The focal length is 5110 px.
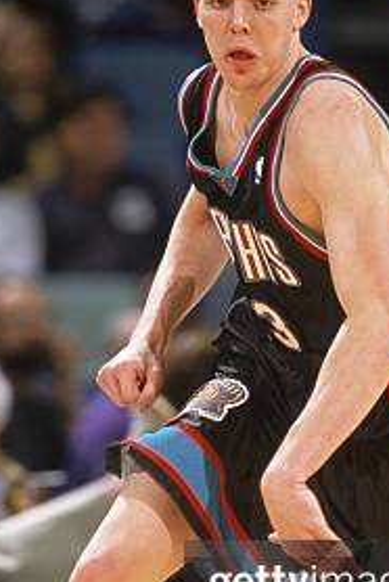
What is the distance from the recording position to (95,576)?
866 centimetres

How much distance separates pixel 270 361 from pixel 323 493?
333 mm

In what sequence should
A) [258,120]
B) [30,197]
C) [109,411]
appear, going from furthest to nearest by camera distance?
[30,197]
[109,411]
[258,120]

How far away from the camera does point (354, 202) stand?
8.62 metres

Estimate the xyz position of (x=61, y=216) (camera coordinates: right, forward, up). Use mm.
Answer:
(-492, 18988, 275)

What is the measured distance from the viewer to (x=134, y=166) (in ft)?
64.1

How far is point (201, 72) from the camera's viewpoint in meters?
9.60

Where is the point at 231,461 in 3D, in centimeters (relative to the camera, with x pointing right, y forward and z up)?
(6, 900, -30)

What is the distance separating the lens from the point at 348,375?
8.52 m

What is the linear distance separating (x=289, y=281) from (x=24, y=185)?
990 centimetres

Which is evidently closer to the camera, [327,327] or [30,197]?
[327,327]

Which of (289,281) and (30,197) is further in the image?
(30,197)

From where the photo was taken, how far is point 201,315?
18520 millimetres

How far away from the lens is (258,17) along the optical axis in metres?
8.89

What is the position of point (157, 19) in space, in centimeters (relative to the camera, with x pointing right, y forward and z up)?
(-16, 2173, 115)

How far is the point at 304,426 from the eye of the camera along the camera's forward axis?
27.9ft

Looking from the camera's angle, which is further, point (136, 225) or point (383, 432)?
point (136, 225)

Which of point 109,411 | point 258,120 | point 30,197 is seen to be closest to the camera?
point 258,120

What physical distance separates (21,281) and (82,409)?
0.52m

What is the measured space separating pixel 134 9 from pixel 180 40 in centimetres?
28

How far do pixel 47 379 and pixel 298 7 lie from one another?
22.9 ft

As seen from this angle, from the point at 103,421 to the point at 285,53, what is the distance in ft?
17.7

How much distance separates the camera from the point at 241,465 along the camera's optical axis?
355 inches
